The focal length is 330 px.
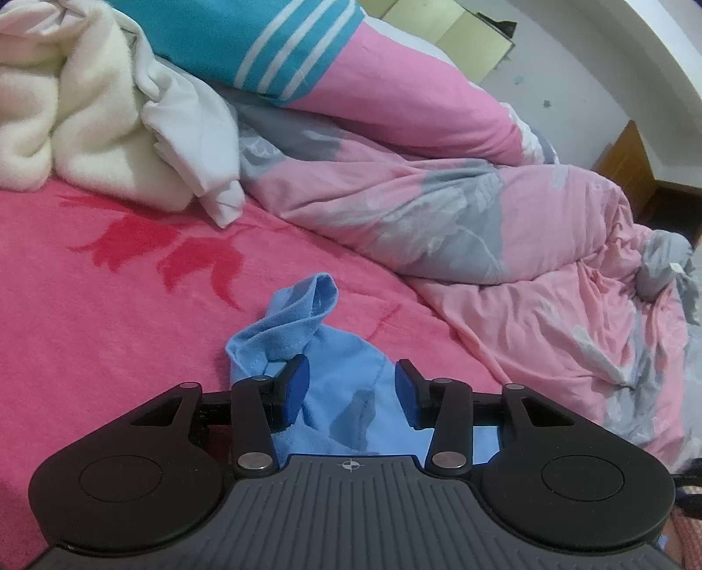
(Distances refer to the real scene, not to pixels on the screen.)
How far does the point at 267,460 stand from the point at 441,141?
405mm

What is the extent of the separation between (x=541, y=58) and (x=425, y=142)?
2.44m

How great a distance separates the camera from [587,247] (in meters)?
0.43

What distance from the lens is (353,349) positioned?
18.9cm

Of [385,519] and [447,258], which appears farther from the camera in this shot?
[447,258]

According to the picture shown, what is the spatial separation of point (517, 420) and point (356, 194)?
261 mm

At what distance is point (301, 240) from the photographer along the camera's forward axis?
0.922 feet

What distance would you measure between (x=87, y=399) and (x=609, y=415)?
473 mm

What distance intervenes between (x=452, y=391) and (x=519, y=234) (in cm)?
33.8

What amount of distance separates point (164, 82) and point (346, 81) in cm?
18.2

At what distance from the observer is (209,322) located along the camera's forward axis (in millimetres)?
154

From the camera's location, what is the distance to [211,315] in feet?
0.52

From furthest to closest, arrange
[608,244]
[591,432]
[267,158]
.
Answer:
[608,244]
[267,158]
[591,432]

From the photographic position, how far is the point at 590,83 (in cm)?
168.8

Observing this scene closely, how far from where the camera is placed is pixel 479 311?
34.7 cm

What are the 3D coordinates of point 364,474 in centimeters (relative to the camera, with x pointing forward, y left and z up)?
(6.3, -0.2, -4.0)

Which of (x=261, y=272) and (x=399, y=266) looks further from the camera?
(x=399, y=266)

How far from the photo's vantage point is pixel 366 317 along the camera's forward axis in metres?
0.25

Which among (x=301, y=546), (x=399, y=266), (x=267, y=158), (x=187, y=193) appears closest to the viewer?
(x=301, y=546)

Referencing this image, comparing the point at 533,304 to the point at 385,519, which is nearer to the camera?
the point at 385,519

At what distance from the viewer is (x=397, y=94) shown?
0.32 m

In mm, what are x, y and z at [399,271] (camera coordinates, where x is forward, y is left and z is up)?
(349, -49, 18)

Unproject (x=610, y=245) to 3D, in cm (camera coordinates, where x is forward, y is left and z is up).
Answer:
(44.4, -45.3, 7.6)
